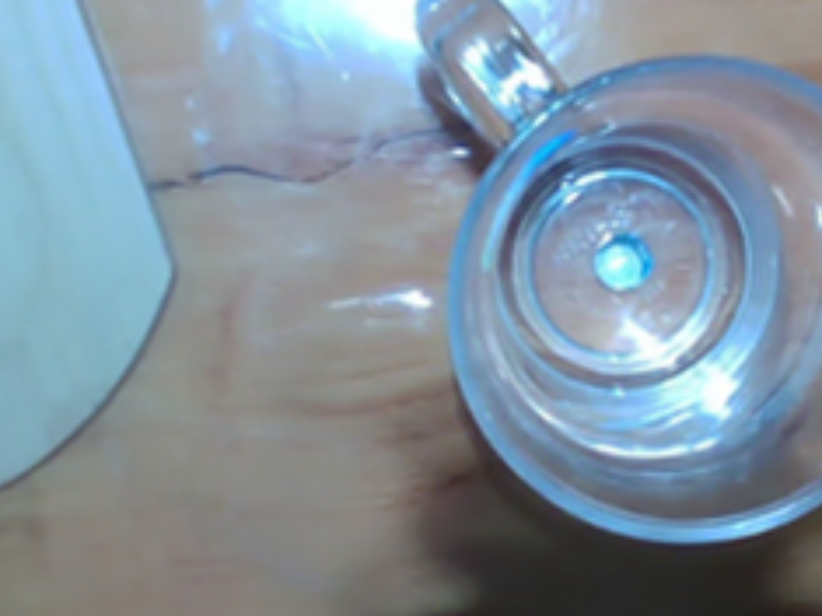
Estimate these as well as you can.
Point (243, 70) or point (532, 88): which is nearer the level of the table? point (243, 70)
